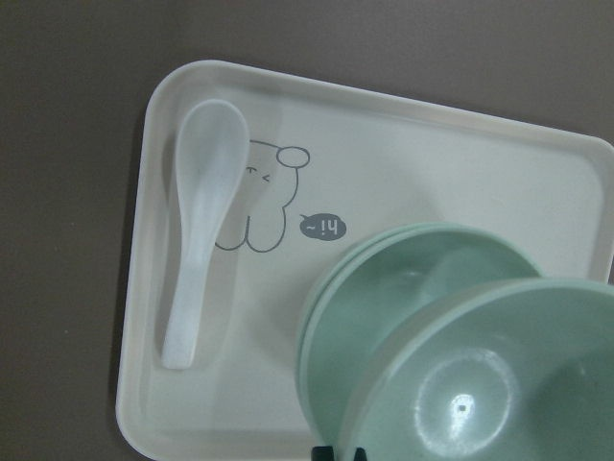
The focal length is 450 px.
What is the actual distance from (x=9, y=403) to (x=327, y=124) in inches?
9.09

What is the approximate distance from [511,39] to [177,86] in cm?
20.6

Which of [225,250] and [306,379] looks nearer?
[306,379]

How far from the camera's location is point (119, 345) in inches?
9.71

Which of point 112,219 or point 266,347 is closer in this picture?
point 112,219

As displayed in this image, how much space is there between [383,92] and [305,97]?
48mm

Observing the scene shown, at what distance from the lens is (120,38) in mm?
227

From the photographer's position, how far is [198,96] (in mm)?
236

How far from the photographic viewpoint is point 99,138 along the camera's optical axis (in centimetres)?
23.0

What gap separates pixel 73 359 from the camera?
0.794ft

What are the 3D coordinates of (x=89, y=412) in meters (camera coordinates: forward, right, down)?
(0.247, -0.121, 0.100)

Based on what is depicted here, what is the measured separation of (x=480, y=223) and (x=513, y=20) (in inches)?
5.04

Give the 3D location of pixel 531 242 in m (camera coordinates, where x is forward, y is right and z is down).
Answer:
(0.301, 0.152, 0.006)

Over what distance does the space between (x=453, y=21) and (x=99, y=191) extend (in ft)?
0.742

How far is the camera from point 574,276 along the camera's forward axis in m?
0.313

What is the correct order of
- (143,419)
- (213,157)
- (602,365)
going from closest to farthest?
(602,365)
(213,157)
(143,419)

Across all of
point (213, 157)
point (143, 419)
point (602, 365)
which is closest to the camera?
point (602, 365)

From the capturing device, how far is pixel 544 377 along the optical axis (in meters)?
0.200

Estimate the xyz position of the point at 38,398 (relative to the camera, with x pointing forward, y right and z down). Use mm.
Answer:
(240, -145, 89)

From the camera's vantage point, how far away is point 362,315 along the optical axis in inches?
9.72

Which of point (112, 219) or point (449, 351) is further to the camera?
point (112, 219)

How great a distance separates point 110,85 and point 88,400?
0.170m

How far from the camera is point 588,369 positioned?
0.190m
